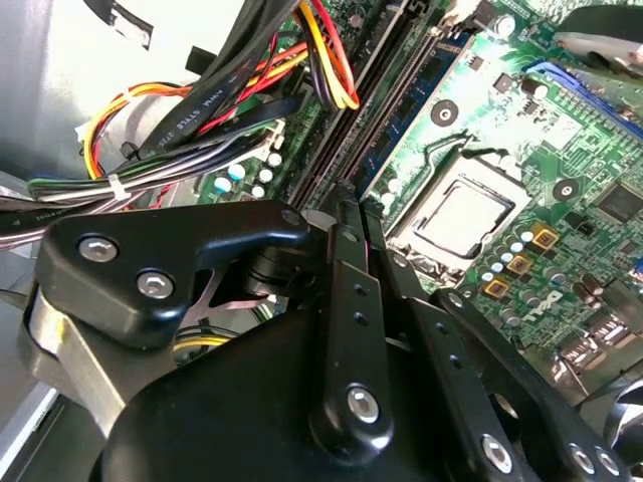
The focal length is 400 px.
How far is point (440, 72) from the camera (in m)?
0.158
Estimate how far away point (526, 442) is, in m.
0.087
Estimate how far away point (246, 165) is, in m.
0.181
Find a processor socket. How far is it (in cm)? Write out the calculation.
Pixel: (469, 203)
Edge pixels: (420, 254), (501, 169)
Apparent span = sqrt((501 - 420)^2 + (254 - 169)^2) = 117 px
Actual span: about 5.6 cm
Depth = focal length * actual span / apparent span = 400 * 5.6 / 117 = 19.1 cm
